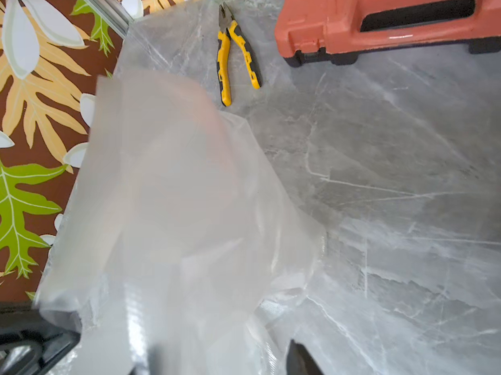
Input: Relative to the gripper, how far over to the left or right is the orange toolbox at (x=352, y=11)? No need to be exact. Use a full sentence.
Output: I need to move sideways to line up with the orange toolbox at (x=352, y=11), and the move is 5 inches right.
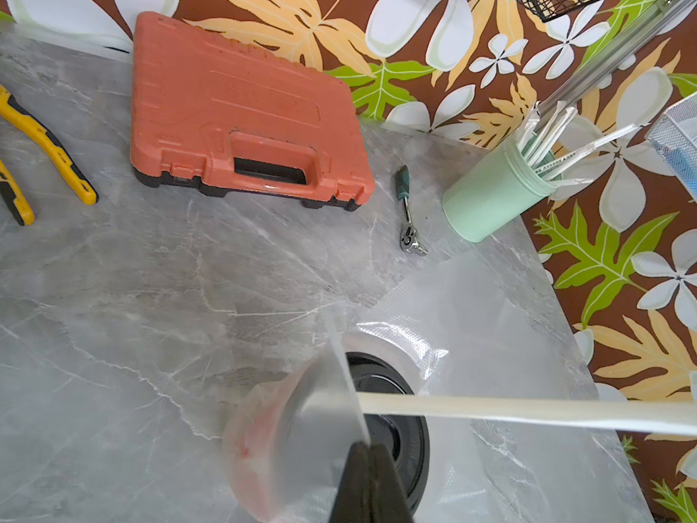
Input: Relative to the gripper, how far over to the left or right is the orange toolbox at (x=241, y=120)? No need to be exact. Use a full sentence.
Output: I need to move sideways to line up with the orange toolbox at (x=241, y=120), and the move is 5 inches left.
